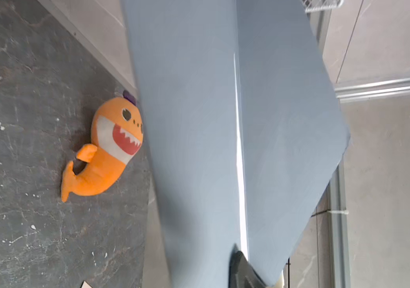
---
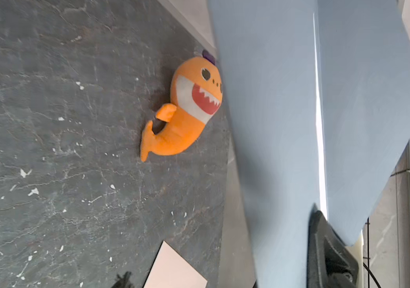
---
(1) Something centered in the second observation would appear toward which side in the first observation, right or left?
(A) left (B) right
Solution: (A) left
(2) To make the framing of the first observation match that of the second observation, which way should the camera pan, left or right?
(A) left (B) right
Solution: (A) left
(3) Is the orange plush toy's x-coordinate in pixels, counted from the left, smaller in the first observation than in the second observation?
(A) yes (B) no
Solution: (A) yes
